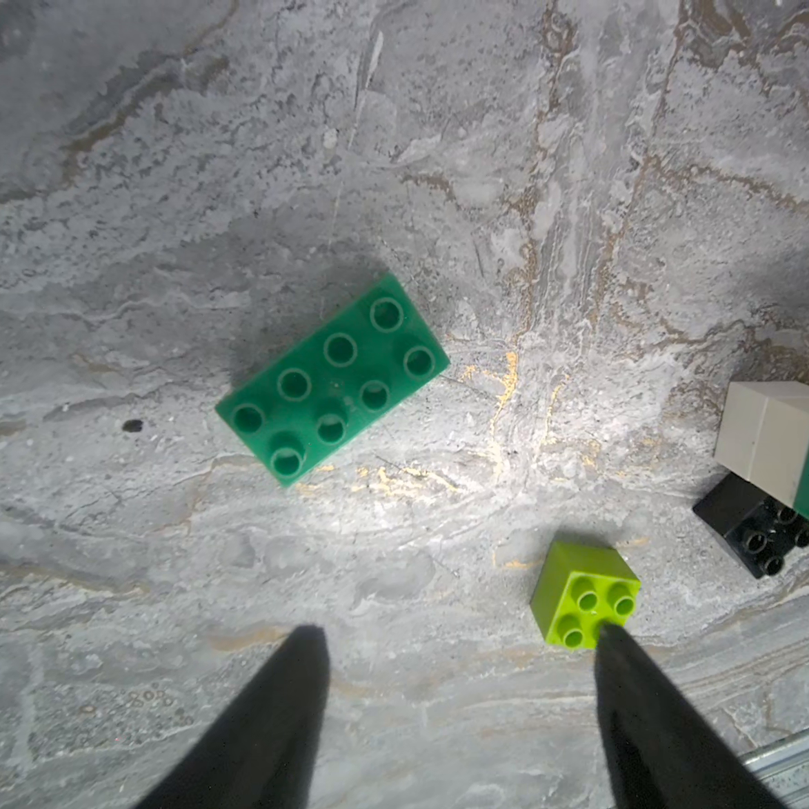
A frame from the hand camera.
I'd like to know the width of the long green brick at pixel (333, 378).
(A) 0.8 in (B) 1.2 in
B
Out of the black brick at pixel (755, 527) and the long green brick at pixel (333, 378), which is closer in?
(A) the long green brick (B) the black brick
A
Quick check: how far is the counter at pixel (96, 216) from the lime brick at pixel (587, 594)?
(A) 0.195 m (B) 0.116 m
A
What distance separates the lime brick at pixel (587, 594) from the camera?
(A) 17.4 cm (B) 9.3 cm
A
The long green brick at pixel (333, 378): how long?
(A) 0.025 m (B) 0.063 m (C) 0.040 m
B
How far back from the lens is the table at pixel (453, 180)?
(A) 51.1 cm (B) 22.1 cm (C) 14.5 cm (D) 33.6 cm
C
